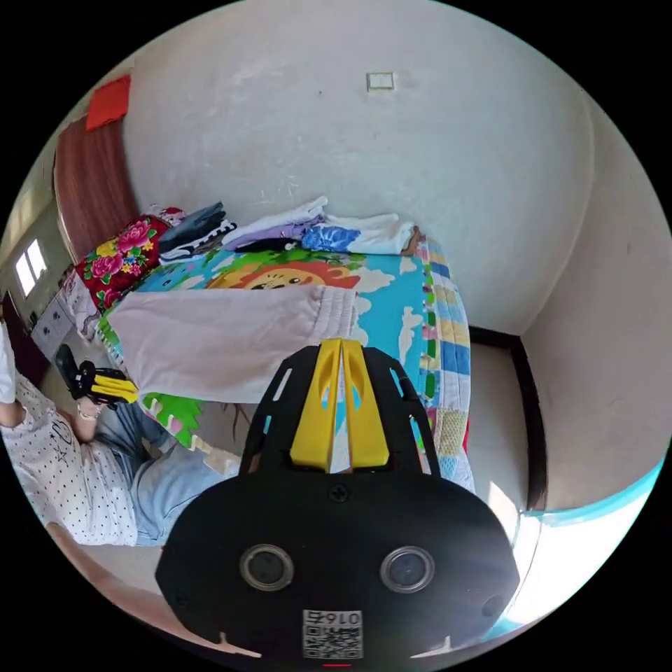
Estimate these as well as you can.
What's the range from the camera to the point at 478,304? 1.023 m.
Along the viewing direction, how far away is the point at 238,175? 0.769 m.
Estimate the camera's range to the point at 337,212. 0.854 m.
The point at 498,220 is less than 0.26 m from camera, true? Return a boolean. False
Please compare the point at 193,441 and the point at 467,351 and say which is nearer to the camera. The point at 193,441.
What's the distance from my viewpoint to the point at 232,434? 0.265 m.
I'm wondering how far the point at 238,175 is from the point at 467,351. 1.313 m.
